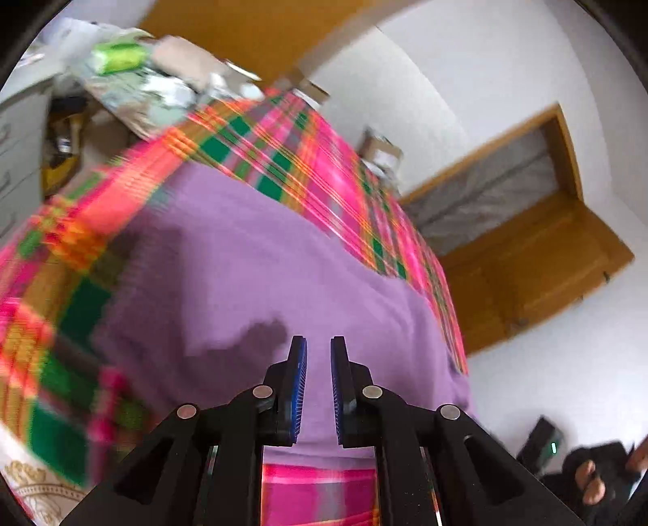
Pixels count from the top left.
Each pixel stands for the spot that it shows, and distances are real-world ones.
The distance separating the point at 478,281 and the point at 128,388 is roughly 1.990 m.
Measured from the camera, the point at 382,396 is 0.076 m away.
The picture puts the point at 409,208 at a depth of 1.870 m.
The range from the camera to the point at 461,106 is 1.025 m.
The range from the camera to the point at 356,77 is 1.044 m.
